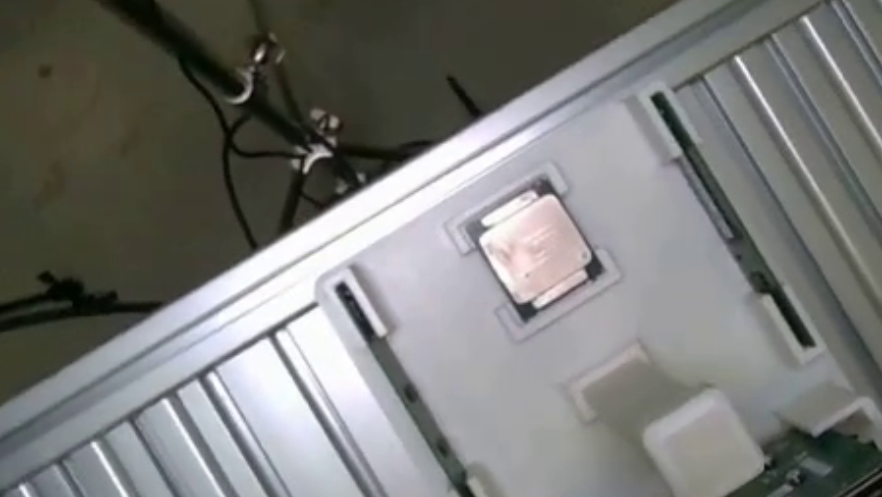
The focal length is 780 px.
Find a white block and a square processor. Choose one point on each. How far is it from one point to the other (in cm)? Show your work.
White block: pixel (704, 448), depth ≈ 22.7 cm
Square processor: pixel (537, 252), depth ≈ 35.7 cm
Difference in the image plane ≈ 6.8 cm
Depth difference = 35.7 − 22.7 = 13.0 cm
Distance = √(difference in the image plane² + depth difference²) = √(6.8² + 13.0²) = 14.7 cm
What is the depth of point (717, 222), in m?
0.365
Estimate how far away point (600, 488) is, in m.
0.366
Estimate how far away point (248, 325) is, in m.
0.373
